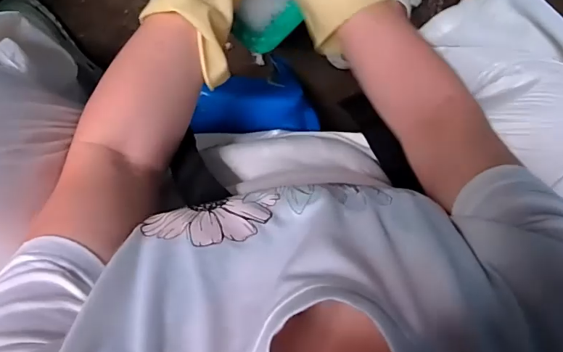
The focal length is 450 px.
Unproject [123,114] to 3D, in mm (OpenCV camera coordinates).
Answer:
(-113, -43, 305)

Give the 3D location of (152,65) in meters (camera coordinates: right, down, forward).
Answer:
(-0.096, -0.082, 0.317)

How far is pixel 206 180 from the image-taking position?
329 millimetres

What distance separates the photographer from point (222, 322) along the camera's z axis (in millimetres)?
205

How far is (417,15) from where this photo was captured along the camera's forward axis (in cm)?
75.3

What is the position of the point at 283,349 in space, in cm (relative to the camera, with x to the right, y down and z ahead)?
(0.3, 9.0, 21.9)

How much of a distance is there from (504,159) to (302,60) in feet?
1.418

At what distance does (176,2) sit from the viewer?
1.074ft

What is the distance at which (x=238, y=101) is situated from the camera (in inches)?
21.09

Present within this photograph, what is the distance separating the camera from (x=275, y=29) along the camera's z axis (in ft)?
1.526

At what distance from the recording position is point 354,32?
0.394 metres

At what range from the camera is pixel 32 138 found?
27.2 cm

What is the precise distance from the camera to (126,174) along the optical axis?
298 millimetres
